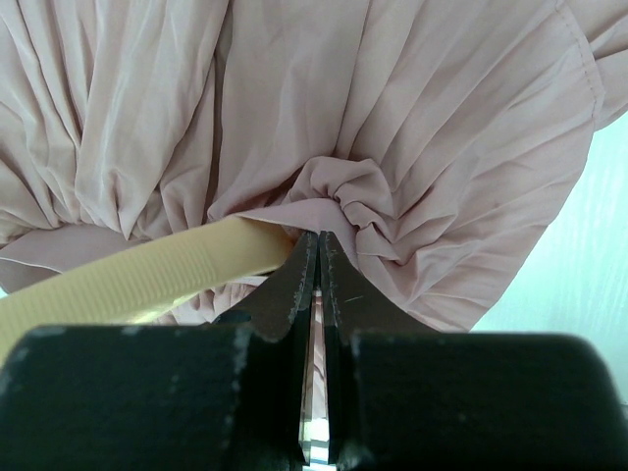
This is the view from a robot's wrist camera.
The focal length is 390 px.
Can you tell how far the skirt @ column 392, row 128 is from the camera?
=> Close to 16.8 cm.
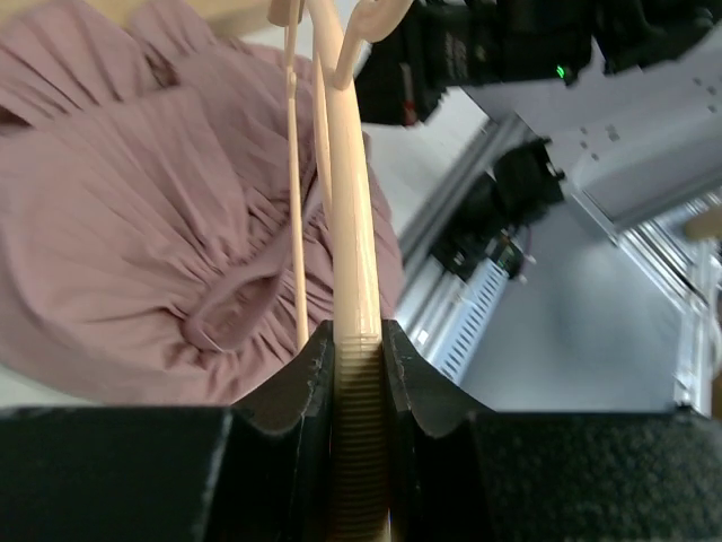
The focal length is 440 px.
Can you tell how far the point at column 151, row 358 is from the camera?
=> Close to 31.2 cm.
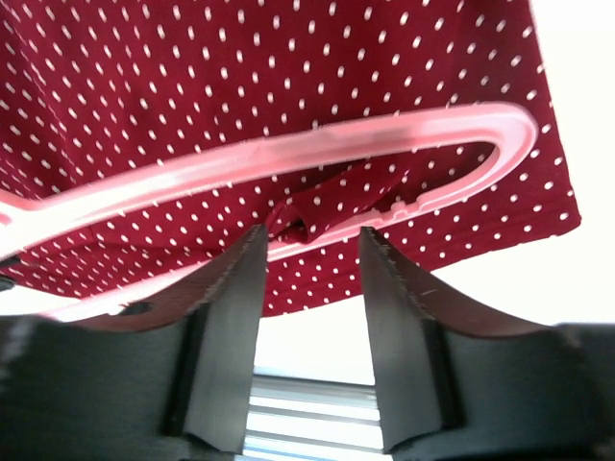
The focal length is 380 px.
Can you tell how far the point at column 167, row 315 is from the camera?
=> Close to 7.0 cm.
